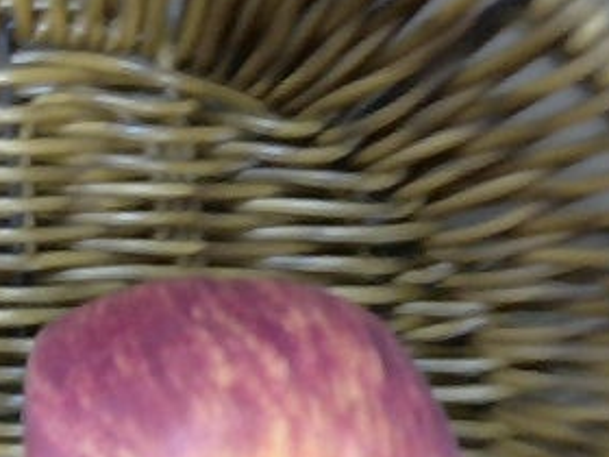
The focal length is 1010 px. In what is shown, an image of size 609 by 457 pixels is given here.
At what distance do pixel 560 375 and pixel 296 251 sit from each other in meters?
0.052

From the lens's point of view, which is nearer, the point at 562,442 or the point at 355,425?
the point at 355,425

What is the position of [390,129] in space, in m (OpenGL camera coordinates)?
(0.015, 0.017, -0.182)

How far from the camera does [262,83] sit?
0.179 m

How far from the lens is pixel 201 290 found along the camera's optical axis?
5.02 inches

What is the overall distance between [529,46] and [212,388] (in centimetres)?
8.0

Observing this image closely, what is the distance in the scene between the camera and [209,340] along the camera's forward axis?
0.392 ft

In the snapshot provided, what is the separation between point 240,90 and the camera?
179mm

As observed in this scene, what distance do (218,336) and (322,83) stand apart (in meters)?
0.070

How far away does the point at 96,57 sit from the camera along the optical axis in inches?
6.77

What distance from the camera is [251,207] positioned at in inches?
7.09

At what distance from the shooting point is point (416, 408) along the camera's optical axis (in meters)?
0.124

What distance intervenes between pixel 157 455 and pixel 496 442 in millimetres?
97

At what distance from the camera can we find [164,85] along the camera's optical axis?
0.574 feet

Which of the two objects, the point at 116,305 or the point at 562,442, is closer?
the point at 116,305

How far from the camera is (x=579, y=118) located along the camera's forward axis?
16.6 centimetres

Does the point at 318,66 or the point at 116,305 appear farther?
the point at 318,66

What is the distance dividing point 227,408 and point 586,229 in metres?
0.087

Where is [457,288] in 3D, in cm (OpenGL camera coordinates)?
(2.7, -1.1, -18.7)

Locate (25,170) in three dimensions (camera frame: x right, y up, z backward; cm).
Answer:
(-4.9, 1.0, -17.2)
